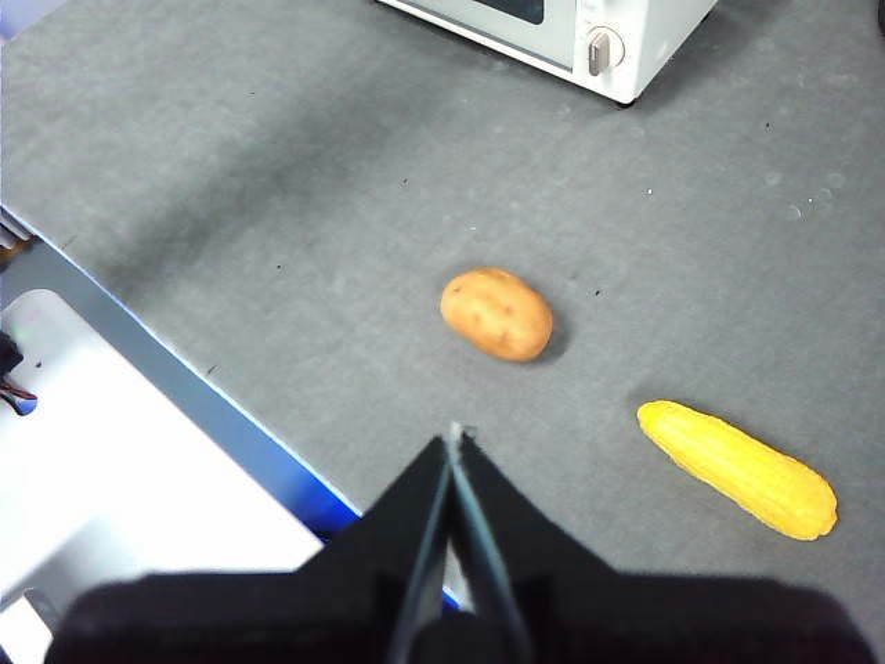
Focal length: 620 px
Input: For the yellow corn cob and the white-and-blue platform, whose distance to the camera is larger? Return JSON.
Output: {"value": "white-and-blue platform"}
Input: In this image, is the yellow corn cob narrower than 10 cm? Return JSON.
Output: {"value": true}
Input: How far apart are the white-and-blue platform located at (x=125, y=457) and the brown potato located at (x=498, y=316) in real space, point to point, in centimeters? Return JSON.
Output: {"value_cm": 31.1}
Input: Would you mind estimating how wide the brown potato is, in centimeters? Return JSON.
Output: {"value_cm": 6.1}
